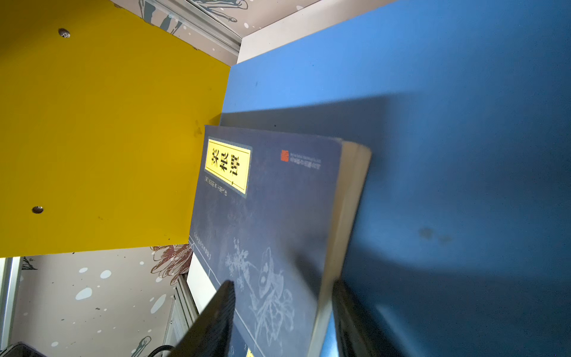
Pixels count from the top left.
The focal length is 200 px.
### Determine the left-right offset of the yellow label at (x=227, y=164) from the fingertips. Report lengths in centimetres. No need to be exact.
5 left

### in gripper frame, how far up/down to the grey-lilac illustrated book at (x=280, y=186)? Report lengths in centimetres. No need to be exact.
3 up

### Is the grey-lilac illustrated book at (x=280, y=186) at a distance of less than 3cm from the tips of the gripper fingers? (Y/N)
N

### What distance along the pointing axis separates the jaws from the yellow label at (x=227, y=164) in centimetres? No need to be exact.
9

